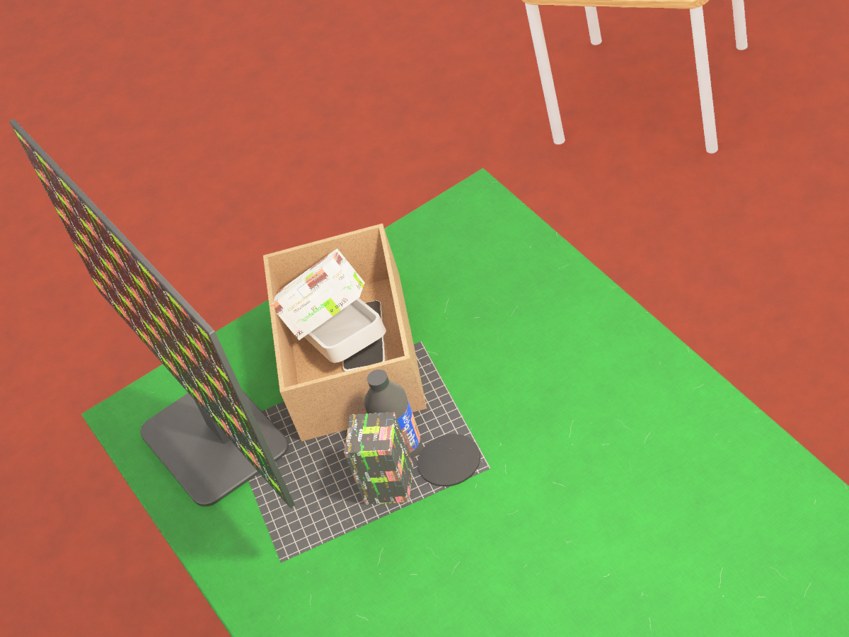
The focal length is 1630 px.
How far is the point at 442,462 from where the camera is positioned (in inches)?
95.44

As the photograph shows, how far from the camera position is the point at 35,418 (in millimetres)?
3777

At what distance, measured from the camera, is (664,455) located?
7.719ft

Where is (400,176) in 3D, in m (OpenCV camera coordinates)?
(-0.061, -0.353, 4.069)

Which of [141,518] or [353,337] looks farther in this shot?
[141,518]

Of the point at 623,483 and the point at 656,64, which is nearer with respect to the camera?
the point at 623,483

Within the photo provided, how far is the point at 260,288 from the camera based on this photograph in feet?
12.819

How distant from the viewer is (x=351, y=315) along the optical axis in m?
2.634

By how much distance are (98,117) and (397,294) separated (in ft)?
7.228

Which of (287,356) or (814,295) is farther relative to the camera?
(814,295)

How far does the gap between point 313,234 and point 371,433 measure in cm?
171.7

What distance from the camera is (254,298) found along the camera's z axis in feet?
12.760

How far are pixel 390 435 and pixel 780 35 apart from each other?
2.214 metres

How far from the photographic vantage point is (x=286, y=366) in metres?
2.512

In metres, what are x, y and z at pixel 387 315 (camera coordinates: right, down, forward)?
(-0.060, -0.005, 2.652)

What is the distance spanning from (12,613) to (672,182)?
177.7 cm

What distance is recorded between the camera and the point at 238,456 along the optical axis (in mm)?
2509

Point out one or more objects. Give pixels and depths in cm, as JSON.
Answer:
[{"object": "coaster", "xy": [448, 460], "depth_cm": 242.4}, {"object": "tray", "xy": [347, 332], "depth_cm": 259.3}]
